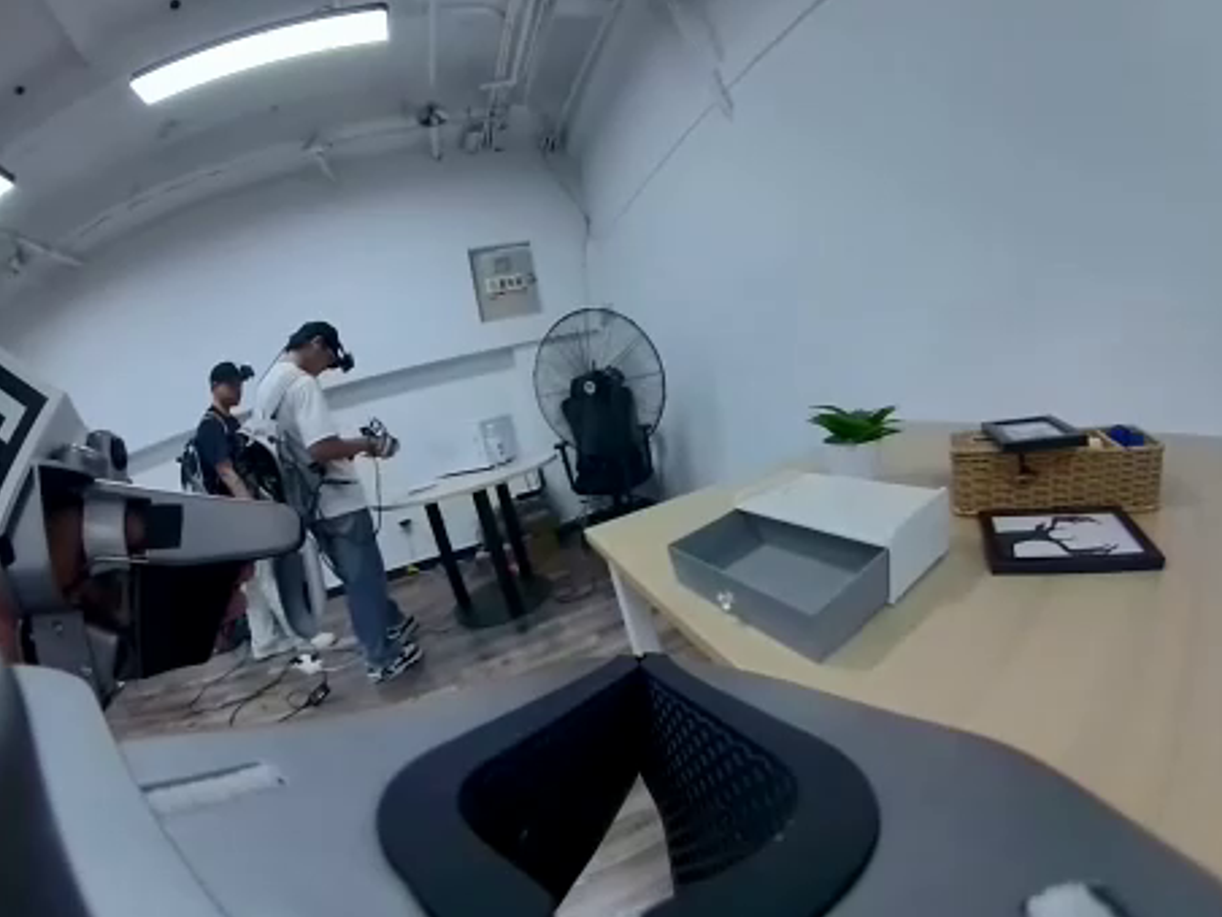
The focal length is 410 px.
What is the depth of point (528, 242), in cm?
280.1
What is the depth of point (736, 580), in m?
0.401
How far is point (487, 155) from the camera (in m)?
2.579
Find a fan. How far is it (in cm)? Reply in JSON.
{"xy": [596, 369], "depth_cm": 225.6}
